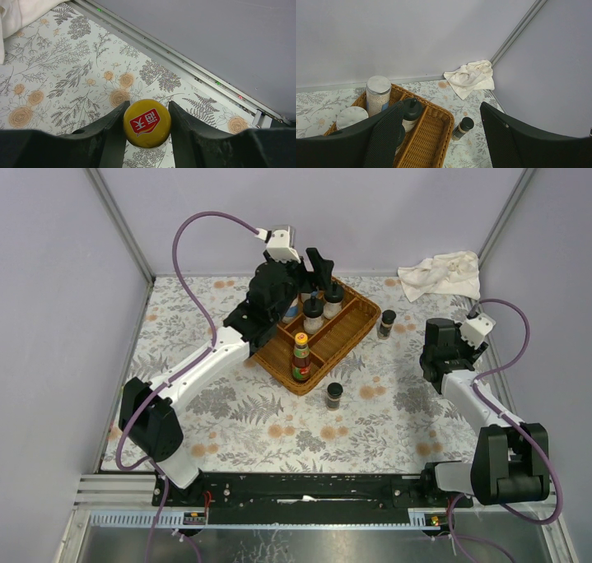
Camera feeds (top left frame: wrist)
Between the metal rail at (182, 64) and the spot at (237, 121), the distance is 0.168 m.
The camera's distance to the metal rail at (182, 64) comes out to 0.360 m.
The yellow-capped sauce bottle at (147, 123) is at a depth of 0.109 m.
The camera is separated from the spot at (65, 64) by 0.316 m.
The nearer to the camera, of the spot at (141, 111) and the spot at (174, 59), is the spot at (141, 111).
The estimated depth of the spot at (262, 82) from the camera is 0.315 m.
The estimated distance from the yellow-capped sauce bottle at (147, 123) to the spot at (65, 64) is 0.281 m.
Looking at the spot at (237, 121) and the spot at (151, 48), what sits nearer the lens is the spot at (237, 121).
